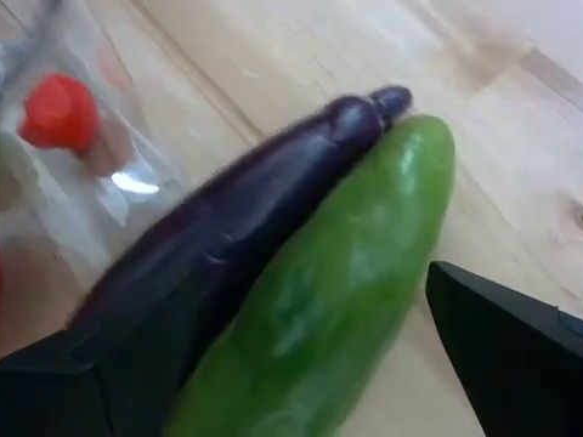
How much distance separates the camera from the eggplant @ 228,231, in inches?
That's 5 in.
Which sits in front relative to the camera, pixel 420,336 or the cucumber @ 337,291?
Going with the cucumber @ 337,291.
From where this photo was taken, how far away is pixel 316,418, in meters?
Estimated at 0.11 m.
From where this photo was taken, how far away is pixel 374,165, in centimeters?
Estimated at 14 cm.
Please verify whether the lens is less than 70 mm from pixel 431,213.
No.
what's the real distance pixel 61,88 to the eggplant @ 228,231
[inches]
That's roughly 4 in.
